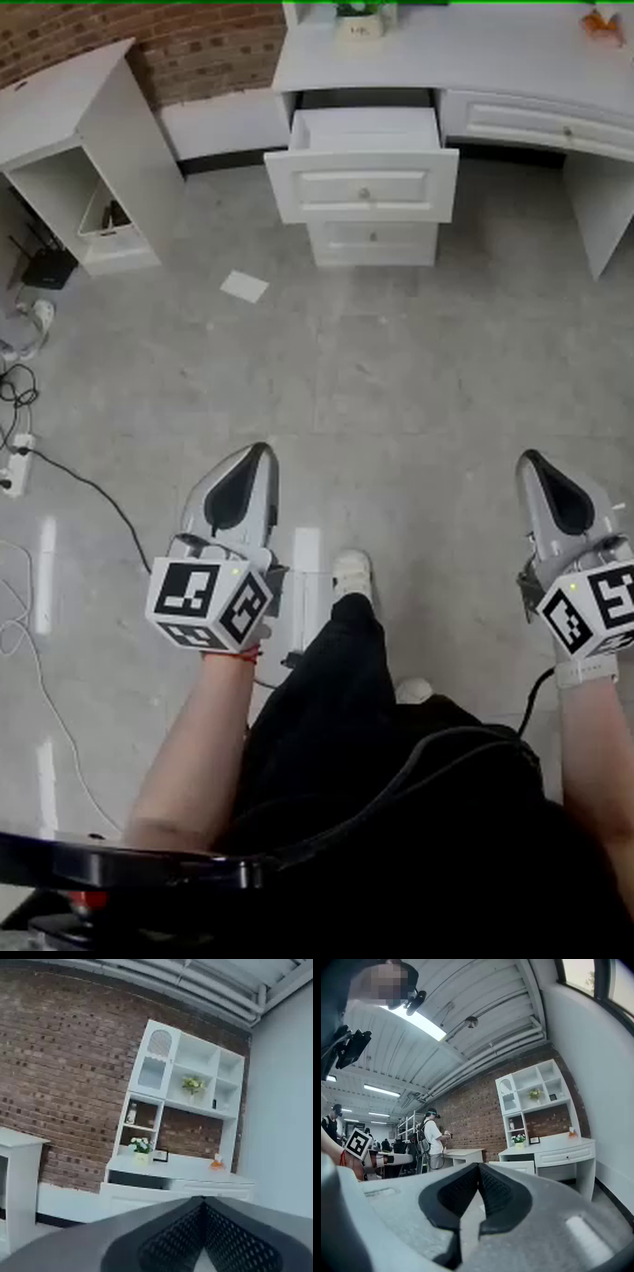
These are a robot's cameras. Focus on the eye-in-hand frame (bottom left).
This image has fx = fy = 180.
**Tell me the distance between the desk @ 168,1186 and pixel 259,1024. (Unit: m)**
2.26 meters

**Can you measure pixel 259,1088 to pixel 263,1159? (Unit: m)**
0.80 meters

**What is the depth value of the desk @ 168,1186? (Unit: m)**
1.10 meters

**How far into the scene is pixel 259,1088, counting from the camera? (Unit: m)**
1.70 meters

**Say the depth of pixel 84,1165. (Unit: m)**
1.56 meters

